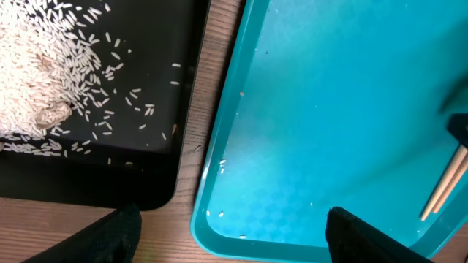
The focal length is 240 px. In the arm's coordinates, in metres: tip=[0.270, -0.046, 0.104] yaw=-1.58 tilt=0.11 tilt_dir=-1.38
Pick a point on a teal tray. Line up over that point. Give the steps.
Teal tray: at (332, 139)
Spot straight below the gripper: (219, 121)
Offset right in the image ≈ 0.103 m
Offset up in the image ≈ -0.025 m
Image right, in the arm's axes = (cos(yaw), sin(yaw)) = (cos(-1.58), sin(-1.58)) = (-0.009, -1.000)
Image up, in the arm's axes = (-sin(yaw), cos(yaw)) = (1.000, -0.009)
Move = offset right * image right + offset up * image up = 0.103 * (-0.009, -1.000) + (-0.025) * (1.000, -0.009) = (-0.026, -0.103) m
New position = tip + move = (0.270, -0.046) + (-0.026, -0.103) = (0.244, -0.149) m
Length of the move = sqrt((-0.026)^2 + (-0.103)^2) = 0.106 m
Already lined up (within 0.02 m)? 0.106 >= 0.02, so no
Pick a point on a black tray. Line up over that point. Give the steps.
Black tray: at (158, 26)
Spot straight below the gripper: (219, 121)
Offset right in the image ≈ -0.041 m
Offset up in the image ≈ 0.069 m
Image right, in the arm's axes = (cos(yaw), sin(yaw)) = (cos(-1.58), sin(-1.58)) = (-0.009, -1.000)
Image up, in the arm's axes = (-sin(yaw), cos(yaw)) = (1.000, -0.009)
Move = offset right * image right + offset up * image up = -0.041 * (-0.009, -1.000) + 0.069 * (1.000, -0.009) = (0.069, 0.040) m
New position = tip + move = (0.270, -0.046) + (0.069, 0.040) = (0.339, -0.006) m
Length of the move = sqrt(0.069^2 + 0.040^2) = 0.080 m
Already lined up (within 0.02 m)? 0.080 >= 0.02, so no
